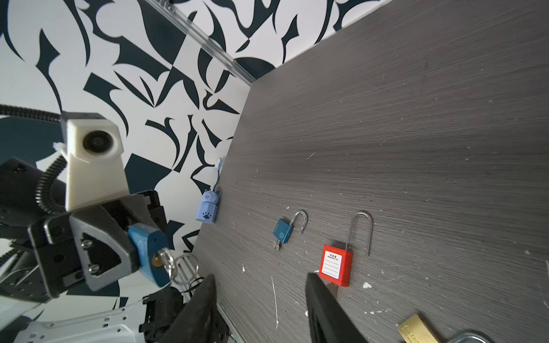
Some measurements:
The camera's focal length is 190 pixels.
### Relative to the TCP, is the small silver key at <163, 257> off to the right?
no

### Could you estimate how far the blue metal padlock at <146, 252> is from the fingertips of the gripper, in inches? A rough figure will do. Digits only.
3

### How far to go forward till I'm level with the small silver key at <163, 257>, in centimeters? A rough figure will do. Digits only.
3

